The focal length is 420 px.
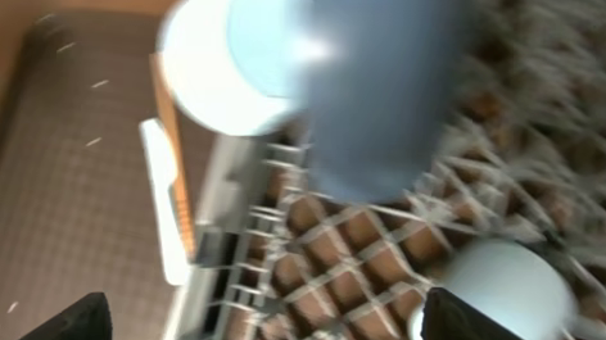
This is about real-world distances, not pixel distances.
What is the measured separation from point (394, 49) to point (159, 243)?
316mm

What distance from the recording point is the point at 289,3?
0.27 m

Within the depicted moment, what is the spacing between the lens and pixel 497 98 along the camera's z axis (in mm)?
382

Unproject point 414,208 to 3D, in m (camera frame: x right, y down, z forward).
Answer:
(0.095, 0.033, 0.371)

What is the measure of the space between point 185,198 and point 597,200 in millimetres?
356

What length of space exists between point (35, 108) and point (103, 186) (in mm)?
135

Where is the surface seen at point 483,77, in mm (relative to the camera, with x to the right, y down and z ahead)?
(159, -82, 386)

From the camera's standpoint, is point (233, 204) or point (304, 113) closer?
point (304, 113)

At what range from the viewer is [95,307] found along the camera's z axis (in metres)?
0.08

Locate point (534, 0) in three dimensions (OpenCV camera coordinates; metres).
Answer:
(0.206, -0.152, 0.393)

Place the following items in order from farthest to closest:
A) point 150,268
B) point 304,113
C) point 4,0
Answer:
point 4,0
point 150,268
point 304,113

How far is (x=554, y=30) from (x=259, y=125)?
0.28 m

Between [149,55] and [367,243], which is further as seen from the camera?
[149,55]

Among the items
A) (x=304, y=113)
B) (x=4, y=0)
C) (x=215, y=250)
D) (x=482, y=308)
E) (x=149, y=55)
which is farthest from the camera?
(x=4, y=0)

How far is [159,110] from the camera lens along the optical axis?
43.0 cm

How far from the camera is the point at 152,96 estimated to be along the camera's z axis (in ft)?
1.43

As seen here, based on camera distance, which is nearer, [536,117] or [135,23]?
[536,117]

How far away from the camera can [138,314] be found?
38.9cm

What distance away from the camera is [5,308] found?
40.7 centimetres

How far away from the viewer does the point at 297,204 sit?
1.282 feet

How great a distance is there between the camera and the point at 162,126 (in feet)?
1.39

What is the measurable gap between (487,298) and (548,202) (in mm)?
139

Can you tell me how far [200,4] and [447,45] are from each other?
161mm
